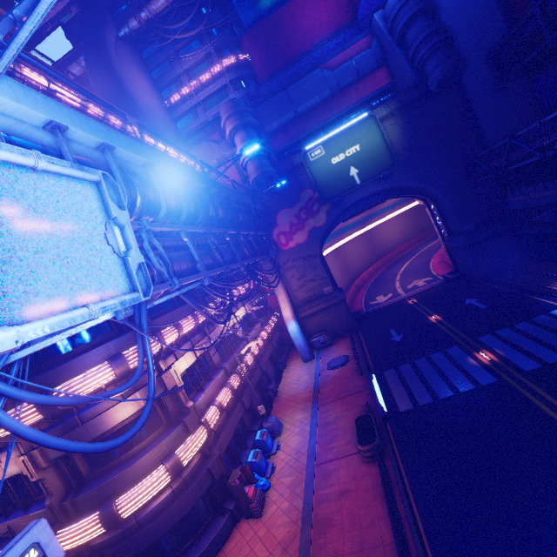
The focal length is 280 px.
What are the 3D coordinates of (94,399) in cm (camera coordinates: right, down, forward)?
(-427, 280, 646)

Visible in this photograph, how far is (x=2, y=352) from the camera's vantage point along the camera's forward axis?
3.64 metres

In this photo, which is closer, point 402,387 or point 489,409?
point 489,409

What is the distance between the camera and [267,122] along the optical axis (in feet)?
96.3

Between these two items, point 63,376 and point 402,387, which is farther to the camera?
point 402,387

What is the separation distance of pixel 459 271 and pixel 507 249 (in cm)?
505

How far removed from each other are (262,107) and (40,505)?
33.4 m

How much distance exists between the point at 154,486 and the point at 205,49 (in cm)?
4691

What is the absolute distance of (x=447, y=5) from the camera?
75.3 ft

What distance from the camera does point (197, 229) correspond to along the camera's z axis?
12.9 meters

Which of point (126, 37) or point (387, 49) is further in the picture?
point (126, 37)

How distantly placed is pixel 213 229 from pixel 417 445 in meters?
14.2

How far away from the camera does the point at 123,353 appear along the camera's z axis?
11.2 m

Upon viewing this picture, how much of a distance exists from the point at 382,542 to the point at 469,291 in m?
22.7

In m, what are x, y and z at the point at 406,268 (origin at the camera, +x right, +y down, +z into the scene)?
(20.61, -1.61, 44.72)

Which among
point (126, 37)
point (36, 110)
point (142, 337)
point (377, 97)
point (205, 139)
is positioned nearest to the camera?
point (36, 110)

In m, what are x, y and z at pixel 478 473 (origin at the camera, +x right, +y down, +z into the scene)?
(7.30, 7.14, 10.17)

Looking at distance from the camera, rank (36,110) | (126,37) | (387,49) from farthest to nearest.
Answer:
1. (126,37)
2. (387,49)
3. (36,110)

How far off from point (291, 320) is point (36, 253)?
23370mm

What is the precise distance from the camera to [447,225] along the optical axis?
28.9 m

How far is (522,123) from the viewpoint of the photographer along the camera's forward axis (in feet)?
73.8

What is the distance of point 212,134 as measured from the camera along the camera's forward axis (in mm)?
31078

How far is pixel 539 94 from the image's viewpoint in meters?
21.1
